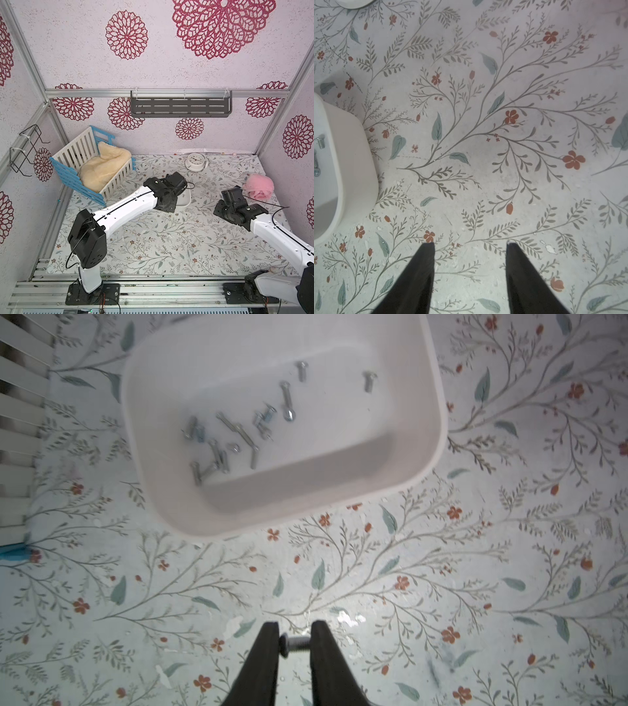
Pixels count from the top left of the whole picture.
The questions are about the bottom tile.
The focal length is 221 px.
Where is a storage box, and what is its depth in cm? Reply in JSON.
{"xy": [306, 480], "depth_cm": 23.1}
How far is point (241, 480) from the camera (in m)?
0.233
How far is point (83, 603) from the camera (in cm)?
25.0
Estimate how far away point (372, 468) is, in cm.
22.7
